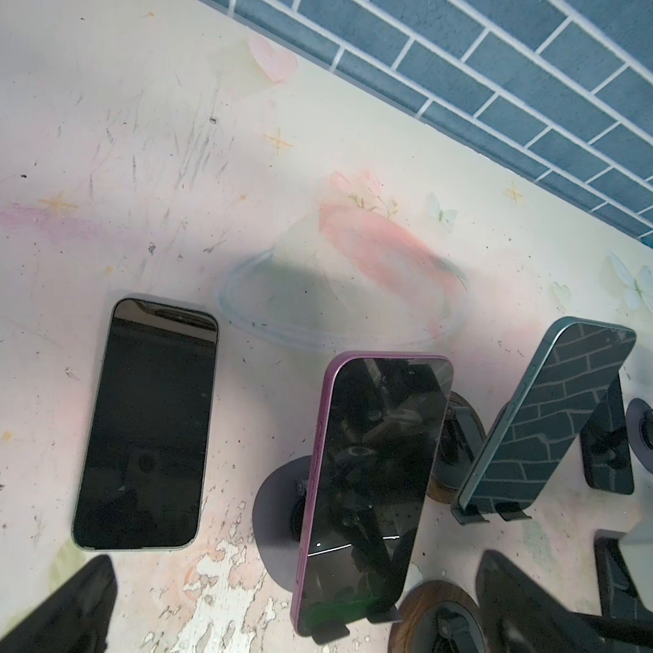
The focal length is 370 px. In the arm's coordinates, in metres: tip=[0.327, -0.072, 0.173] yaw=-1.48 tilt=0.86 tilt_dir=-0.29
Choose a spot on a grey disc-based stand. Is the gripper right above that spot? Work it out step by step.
Grey disc-based stand: at (273, 531)
Where the gripper would land: (189, 520)
Gap right in the image ~ 0.058 m
Gap up in the image ~ -0.009 m
Image right, in the arm's axes = (cos(yaw), sin(yaw)) = (cos(-1.48), sin(-1.48)) = (0.091, -0.996)
Image up, in the arm's axes = (-sin(yaw), cos(yaw)) = (0.996, 0.091)
Move = gap right * image right + gap up * image up = 0.058 * (0.091, -0.996) + (-0.009) * (0.996, 0.091) = (-0.004, -0.059) m
Goal = tip + move = (0.327, -0.072) + (-0.004, -0.059) = (0.323, -0.131) m
Length of the move = sqrt((-0.004)**2 + (-0.059)**2) = 0.059 m
Lined up (within 0.02 m)? 0.059 >= 0.02, so no
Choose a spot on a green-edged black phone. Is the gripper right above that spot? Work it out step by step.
Green-edged black phone: at (147, 423)
Where the gripper would land: (189, 520)
Gap right in the image ~ -0.031 m
Gap up in the image ~ 0.055 m
Image right, in the arm's axes = (cos(yaw), sin(yaw)) = (cos(-1.48), sin(-1.48)) = (0.091, -0.996)
Image up, in the arm's axes = (-sin(yaw), cos(yaw)) = (0.996, 0.091)
Move = gap right * image right + gap up * image up = -0.031 * (0.091, -0.996) + 0.055 * (0.996, 0.091) = (0.052, 0.036) m
Goal = tip + move = (0.327, -0.072) + (0.052, 0.036) = (0.379, -0.036) m
Length of the move = sqrt(0.052**2 + 0.036**2) = 0.063 m
Lined up (within 0.02 m)? 0.063 >= 0.02, so no
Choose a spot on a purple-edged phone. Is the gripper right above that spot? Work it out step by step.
Purple-edged phone: at (373, 475)
Where the gripper would land: (189, 520)
Gap right in the image ~ 0.070 m
Gap up in the image ~ 0.023 m
Image right, in the arm's axes = (cos(yaw), sin(yaw)) = (cos(-1.48), sin(-1.48)) = (0.091, -0.996)
Image up, in the arm's axes = (-sin(yaw), cos(yaw)) = (0.996, 0.091)
Move = gap right * image right + gap up * image up = 0.070 * (0.091, -0.996) + 0.023 * (0.996, 0.091) = (0.029, -0.068) m
Goal = tip + move = (0.327, -0.072) + (0.029, -0.068) = (0.356, -0.140) m
Length of the move = sqrt(0.029**2 + (-0.068)**2) = 0.074 m
Lined up (within 0.02 m)? 0.074 >= 0.02, so no
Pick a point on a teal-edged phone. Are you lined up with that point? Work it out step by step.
Teal-edged phone: at (548, 418)
Where the gripper would land: (189, 520)
Gap right in the image ~ 0.215 m
Gap up in the image ~ 0.057 m
Image right, in the arm's axes = (cos(yaw), sin(yaw)) = (cos(-1.48), sin(-1.48)) = (0.091, -0.996)
Image up, in the arm's axes = (-sin(yaw), cos(yaw)) = (0.996, 0.091)
Move = gap right * image right + gap up * image up = 0.215 * (0.091, -0.996) + 0.057 * (0.996, 0.091) = (0.076, -0.209) m
Goal = tip + move = (0.327, -0.072) + (0.076, -0.209) = (0.403, -0.281) m
Length of the move = sqrt(0.076**2 + (-0.209)**2) = 0.222 m
Lined up (within 0.02 m)? 0.222 >= 0.02, so no
